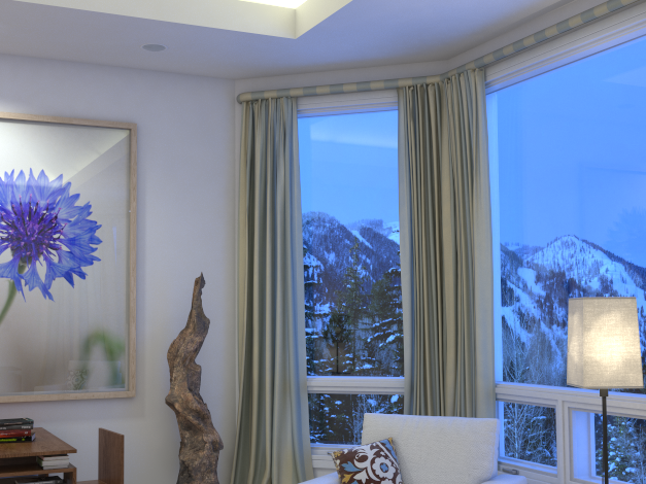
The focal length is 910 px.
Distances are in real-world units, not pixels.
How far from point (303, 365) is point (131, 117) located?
5.35 ft

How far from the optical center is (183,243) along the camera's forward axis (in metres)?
5.00

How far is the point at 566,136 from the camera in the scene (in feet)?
13.5

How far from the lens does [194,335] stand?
15.6 feet

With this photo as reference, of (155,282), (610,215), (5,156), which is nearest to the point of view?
(610,215)

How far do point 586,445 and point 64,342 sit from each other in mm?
2598

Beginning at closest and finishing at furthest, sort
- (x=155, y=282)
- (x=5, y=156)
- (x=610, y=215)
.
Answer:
1. (x=610, y=215)
2. (x=5, y=156)
3. (x=155, y=282)

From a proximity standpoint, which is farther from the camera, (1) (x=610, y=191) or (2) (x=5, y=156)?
(2) (x=5, y=156)

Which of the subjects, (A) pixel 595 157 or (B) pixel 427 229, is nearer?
(A) pixel 595 157

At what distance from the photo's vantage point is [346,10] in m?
4.07

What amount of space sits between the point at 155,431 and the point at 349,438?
1.04 meters

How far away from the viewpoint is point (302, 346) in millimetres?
4958

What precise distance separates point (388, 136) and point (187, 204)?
1170 mm

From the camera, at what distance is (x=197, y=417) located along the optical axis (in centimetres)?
469

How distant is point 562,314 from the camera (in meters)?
4.10

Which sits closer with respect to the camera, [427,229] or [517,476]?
[517,476]

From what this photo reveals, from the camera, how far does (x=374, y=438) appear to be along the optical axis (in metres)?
4.06

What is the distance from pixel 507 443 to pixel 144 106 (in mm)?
2585

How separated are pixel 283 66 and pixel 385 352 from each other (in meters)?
1.64

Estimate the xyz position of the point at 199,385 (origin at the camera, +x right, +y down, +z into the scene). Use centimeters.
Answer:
(-65, 76, 479)

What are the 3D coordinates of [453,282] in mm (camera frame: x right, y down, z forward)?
(664, 207, 4636)

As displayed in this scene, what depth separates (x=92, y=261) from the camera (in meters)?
4.76

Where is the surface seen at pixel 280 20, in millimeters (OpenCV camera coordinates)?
(-205, -1076, 4441)
